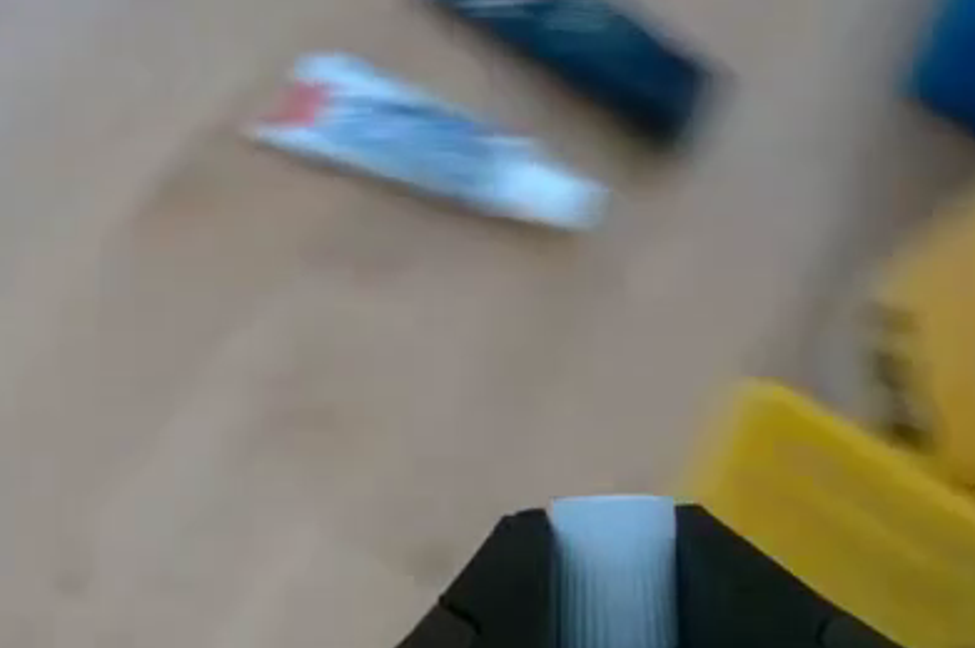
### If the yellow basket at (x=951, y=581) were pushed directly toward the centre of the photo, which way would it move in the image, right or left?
Left.

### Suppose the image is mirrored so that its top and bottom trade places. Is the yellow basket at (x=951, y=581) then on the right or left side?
Right.

